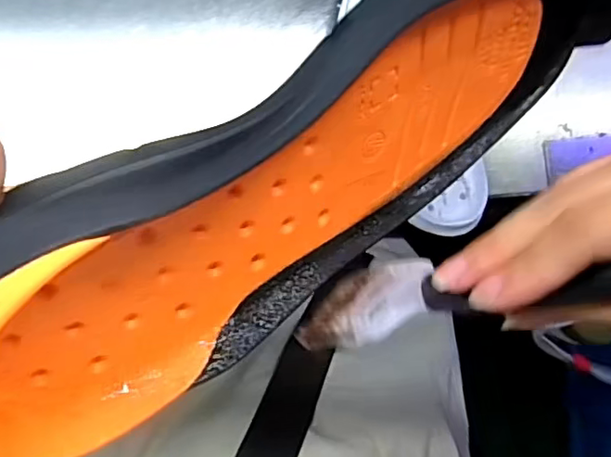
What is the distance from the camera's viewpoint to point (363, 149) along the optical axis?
26.1 centimetres

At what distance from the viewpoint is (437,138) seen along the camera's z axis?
0.960 ft

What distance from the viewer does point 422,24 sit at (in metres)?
0.231

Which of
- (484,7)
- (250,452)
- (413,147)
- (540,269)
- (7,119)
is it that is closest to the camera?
(540,269)

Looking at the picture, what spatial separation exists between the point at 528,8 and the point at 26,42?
1.298 feet

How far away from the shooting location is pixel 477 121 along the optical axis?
0.300m

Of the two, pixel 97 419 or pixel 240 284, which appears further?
pixel 240 284

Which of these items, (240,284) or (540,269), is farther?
(240,284)

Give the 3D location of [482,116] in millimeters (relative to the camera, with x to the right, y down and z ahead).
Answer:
(91, -58, 299)

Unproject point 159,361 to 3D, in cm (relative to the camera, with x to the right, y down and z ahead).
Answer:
(-6.1, 5.4, 24.3)

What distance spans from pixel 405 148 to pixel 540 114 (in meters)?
0.287

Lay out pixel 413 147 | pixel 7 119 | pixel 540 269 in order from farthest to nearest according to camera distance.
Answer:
1. pixel 7 119
2. pixel 413 147
3. pixel 540 269

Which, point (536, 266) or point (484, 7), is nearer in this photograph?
point (536, 266)

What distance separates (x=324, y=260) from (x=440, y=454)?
0.576ft

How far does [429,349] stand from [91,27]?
14.79 inches

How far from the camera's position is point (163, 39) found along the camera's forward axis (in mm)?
479

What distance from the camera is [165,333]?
240 millimetres

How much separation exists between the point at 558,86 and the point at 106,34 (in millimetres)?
400

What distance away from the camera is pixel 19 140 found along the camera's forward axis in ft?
1.543

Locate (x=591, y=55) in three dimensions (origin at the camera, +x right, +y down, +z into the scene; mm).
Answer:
(260, -158, 526)

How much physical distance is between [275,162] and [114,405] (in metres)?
0.113

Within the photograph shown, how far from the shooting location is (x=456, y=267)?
0.209 meters

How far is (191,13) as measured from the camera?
0.480 metres
